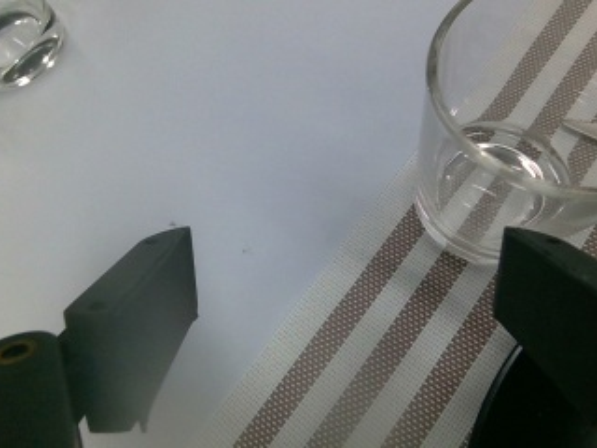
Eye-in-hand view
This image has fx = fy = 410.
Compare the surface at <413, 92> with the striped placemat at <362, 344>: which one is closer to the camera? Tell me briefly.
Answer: It looks like the striped placemat at <362, 344> is nearer.
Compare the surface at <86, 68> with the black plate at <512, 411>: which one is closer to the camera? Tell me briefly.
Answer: It looks like the black plate at <512, 411> is nearer.
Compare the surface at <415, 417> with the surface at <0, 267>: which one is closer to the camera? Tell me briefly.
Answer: It looks like the surface at <415, 417> is nearer.
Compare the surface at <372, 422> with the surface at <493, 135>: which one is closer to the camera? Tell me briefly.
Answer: It looks like the surface at <372, 422> is nearer.
